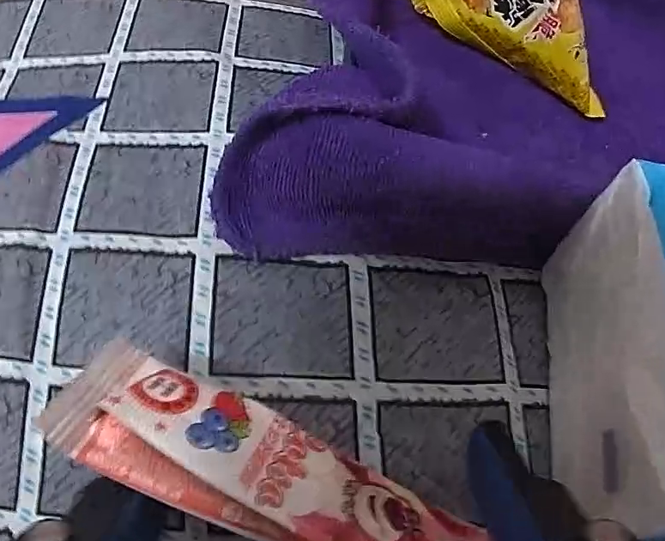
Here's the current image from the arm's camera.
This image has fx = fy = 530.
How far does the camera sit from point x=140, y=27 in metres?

Around 0.181 m

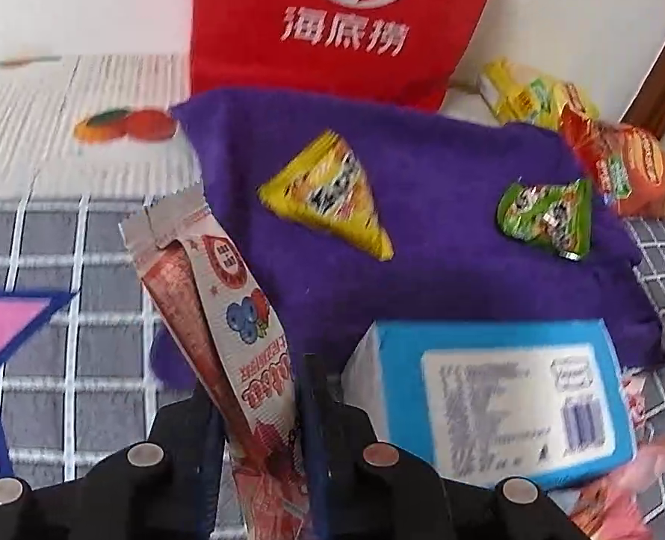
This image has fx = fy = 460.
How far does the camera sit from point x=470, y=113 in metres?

Around 0.465 m

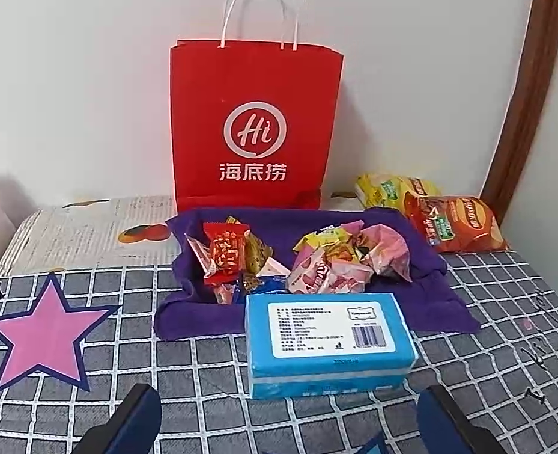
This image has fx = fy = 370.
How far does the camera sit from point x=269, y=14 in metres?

Around 0.519 m

